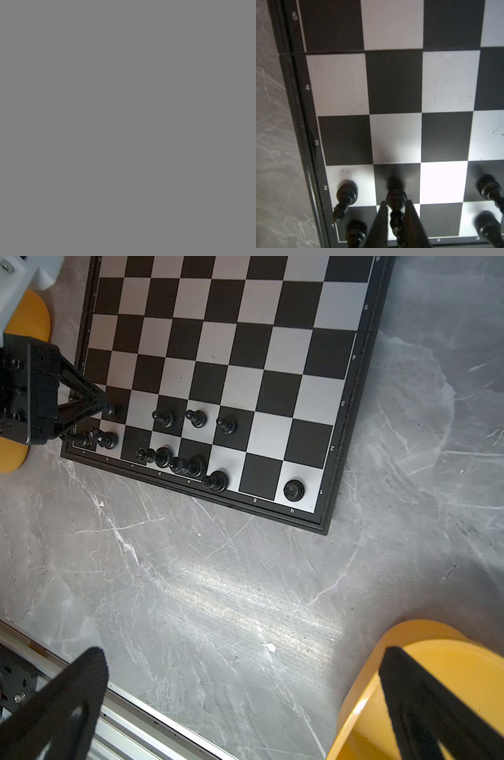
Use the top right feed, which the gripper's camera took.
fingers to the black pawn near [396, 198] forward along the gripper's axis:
0.010 meters
